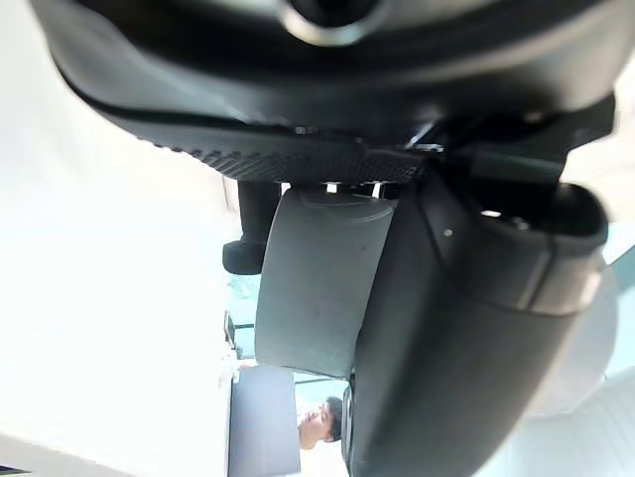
**Question:** Would you say the point at column 390, row 441 is behind the point at column 357, row 199, depth-wise, from the camera's view?
**Answer:** no

**Question:** Would you say the point at column 300, row 229 is behind the point at column 411, row 463, depth-wise, from the camera's view?
**Answer:** yes

**Question:** Would you say the point at column 374, row 318 is behind the point at column 315, row 187, depth-wise, from the camera's view?
**Answer:** no

